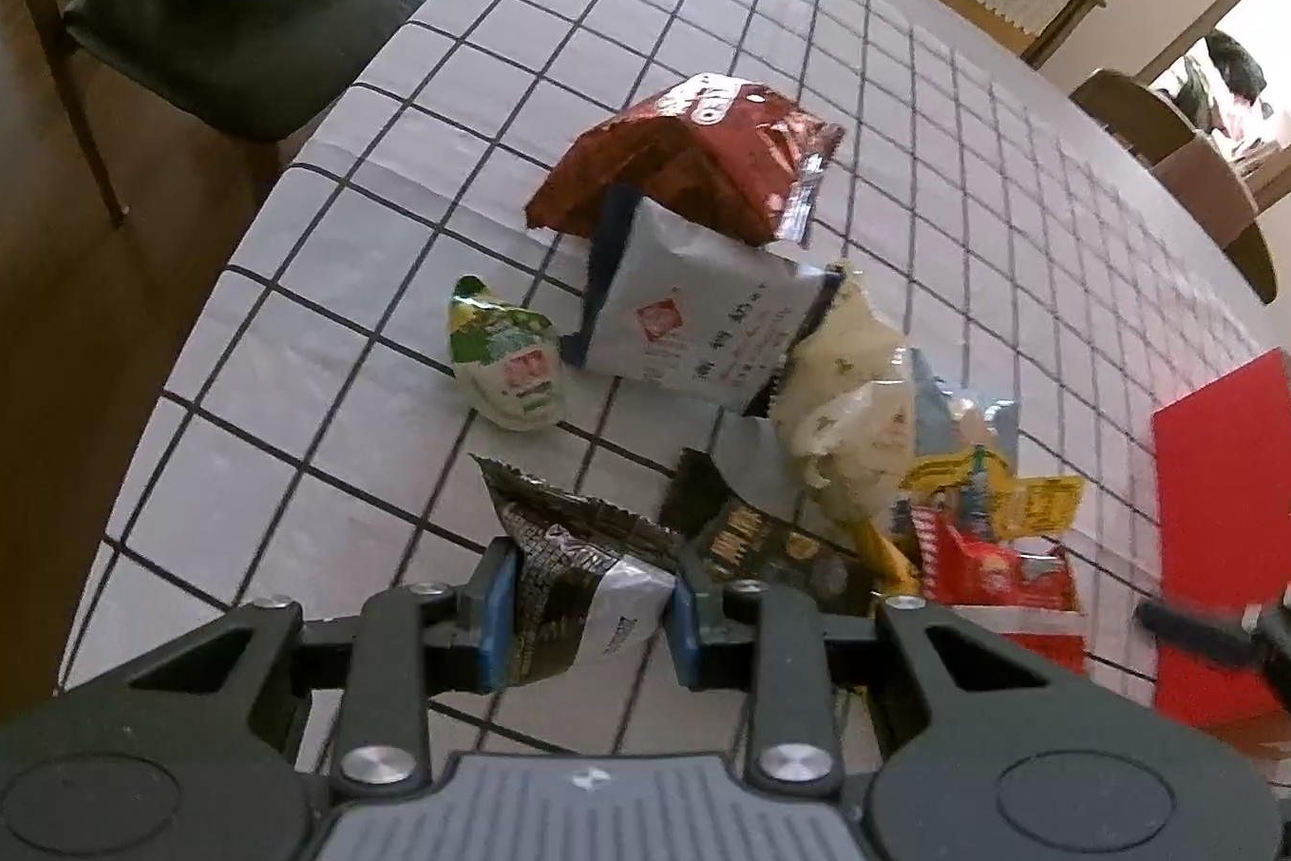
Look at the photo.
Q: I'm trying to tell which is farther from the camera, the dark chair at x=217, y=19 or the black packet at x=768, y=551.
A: It would be the dark chair.
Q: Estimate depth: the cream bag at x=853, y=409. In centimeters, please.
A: It's about 20.1 cm away.
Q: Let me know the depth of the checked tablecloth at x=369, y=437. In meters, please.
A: I'd estimate 0.204 m.
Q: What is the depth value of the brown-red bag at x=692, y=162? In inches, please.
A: I'd estimate 8.3 in.
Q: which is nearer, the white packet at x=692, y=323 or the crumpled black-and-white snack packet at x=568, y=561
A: The crumpled black-and-white snack packet is nearer the lens.
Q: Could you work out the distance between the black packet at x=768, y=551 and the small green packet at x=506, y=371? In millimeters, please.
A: It comes to 93 mm.
